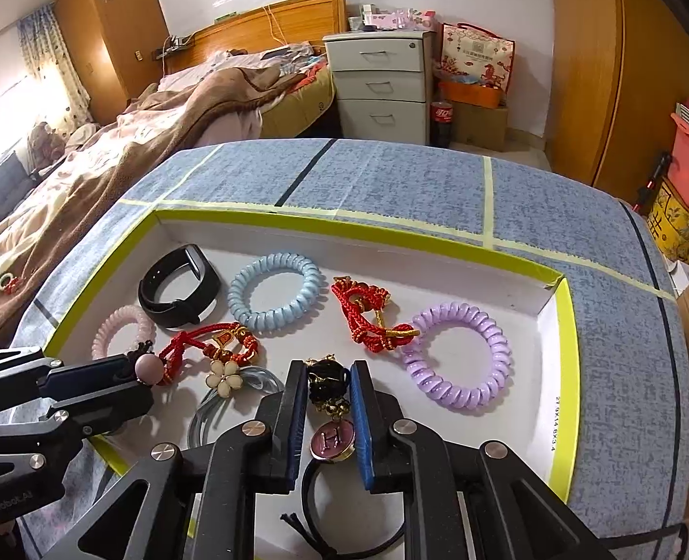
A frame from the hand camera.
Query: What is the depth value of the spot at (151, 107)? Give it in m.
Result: Approximately 1.136 meters.
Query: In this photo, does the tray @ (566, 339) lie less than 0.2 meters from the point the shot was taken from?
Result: yep
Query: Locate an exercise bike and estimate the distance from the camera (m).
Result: No exercise bike in view, so I can't say.
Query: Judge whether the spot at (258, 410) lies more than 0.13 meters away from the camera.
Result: nope
